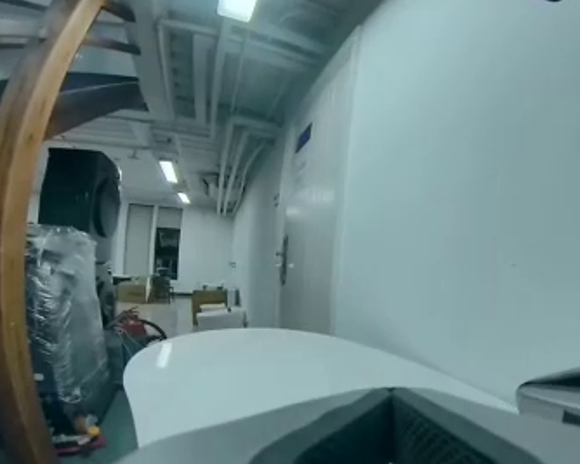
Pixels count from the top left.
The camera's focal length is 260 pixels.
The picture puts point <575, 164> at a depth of 9.1 in.
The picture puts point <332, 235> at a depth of 40.4 in.
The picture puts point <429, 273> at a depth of 20.0 in.
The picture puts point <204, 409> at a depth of 14.2 in.
